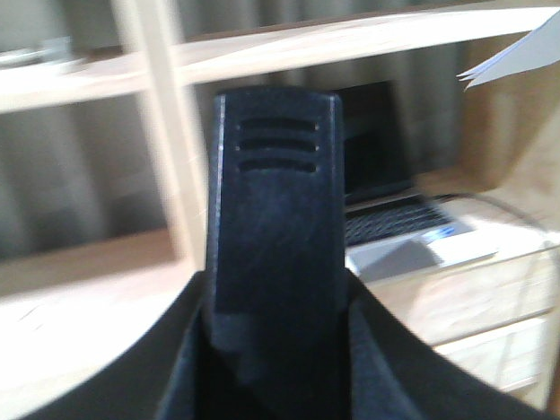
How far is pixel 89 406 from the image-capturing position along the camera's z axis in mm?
64

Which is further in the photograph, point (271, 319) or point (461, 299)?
point (461, 299)

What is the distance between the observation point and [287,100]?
0.341 feet

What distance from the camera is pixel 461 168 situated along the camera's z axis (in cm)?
93.4

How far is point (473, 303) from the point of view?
69.3 centimetres

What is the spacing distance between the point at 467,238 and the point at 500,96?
0.905 ft

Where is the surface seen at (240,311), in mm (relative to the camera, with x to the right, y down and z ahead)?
(-9, 22, 96)

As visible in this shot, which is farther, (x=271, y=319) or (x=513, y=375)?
(x=513, y=375)

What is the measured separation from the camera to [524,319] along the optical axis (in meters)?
0.763

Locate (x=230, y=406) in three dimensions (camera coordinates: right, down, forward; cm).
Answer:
(-1.0, 4.0, 9.3)

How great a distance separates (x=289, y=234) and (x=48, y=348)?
22.04 inches

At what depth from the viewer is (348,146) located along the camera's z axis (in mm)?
784

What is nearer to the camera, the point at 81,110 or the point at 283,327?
the point at 283,327

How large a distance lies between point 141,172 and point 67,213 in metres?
0.151

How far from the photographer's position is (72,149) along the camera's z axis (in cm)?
77.2

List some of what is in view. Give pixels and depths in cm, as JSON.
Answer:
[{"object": "stapler", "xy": [275, 218], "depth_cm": 10.0}]

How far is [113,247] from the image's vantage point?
0.766 metres

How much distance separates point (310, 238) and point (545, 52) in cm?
28.1
